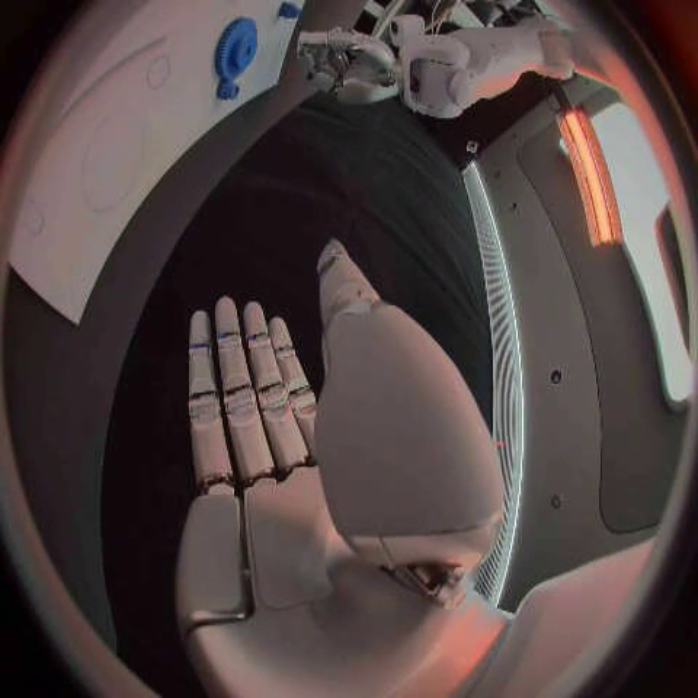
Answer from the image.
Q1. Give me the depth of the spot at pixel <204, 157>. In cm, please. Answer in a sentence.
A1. The camera is separated from the spot at pixel <204, 157> by 16.8 cm.

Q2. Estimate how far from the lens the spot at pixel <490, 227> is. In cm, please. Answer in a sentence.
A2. The z-distance from the camera to the spot at pixel <490, 227> is 147.1 cm.

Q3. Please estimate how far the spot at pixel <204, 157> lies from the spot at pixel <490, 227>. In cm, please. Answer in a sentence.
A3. The spot at pixel <204, 157> and the spot at pixel <490, 227> are 222.3 cm apart.

